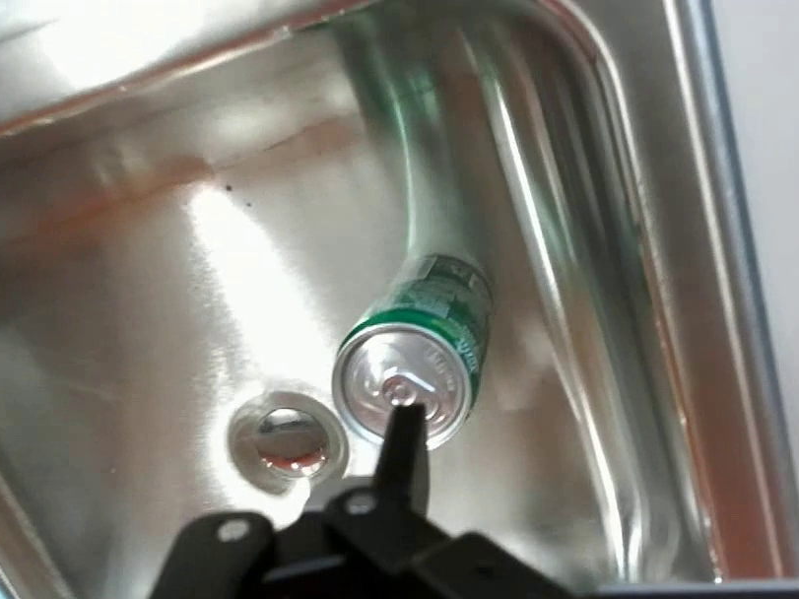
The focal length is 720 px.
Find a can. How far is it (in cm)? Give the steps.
Pixel: (443, 300)
Edges: (348, 333), (484, 366)
Size in pixels = √((484 - 348)² + (366 - 333)²) = 140 px
Real size ≈ 5.1 cm
Depth = focal length × real size / size in pixels = 720 × 5.1 / 140 = 26.2 cm
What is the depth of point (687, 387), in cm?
24.9
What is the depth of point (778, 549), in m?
0.27
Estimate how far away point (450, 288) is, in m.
0.30
